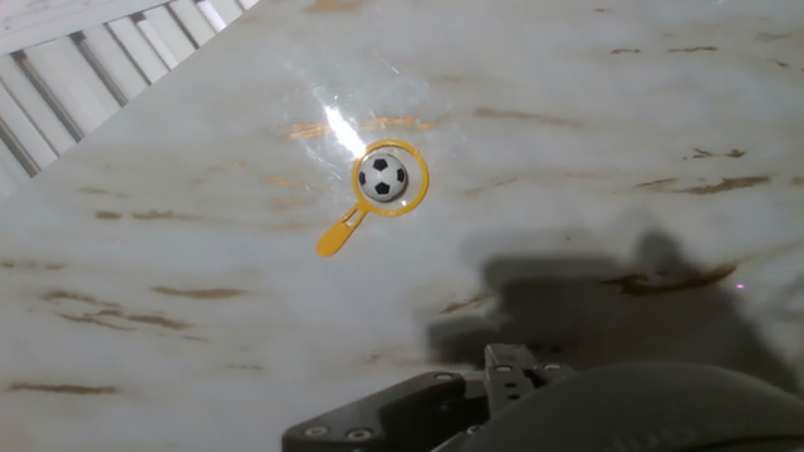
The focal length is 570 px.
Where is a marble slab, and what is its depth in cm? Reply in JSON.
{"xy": [598, 242], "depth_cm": 45.2}
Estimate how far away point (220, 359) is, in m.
0.451
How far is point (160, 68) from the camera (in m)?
0.441
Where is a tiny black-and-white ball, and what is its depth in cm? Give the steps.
Location: (383, 175)
Opposite edges: (361, 167), (405, 189)
Size in pixels = sqrt((405 - 361)**2 + (189 - 167)**2) = 49 px
Real size ~ 3.6 cm
Distance from the camera = focal length * real size / size in pixels = 570 * 3.6 / 49 = 41.9 cm
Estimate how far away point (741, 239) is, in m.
0.454
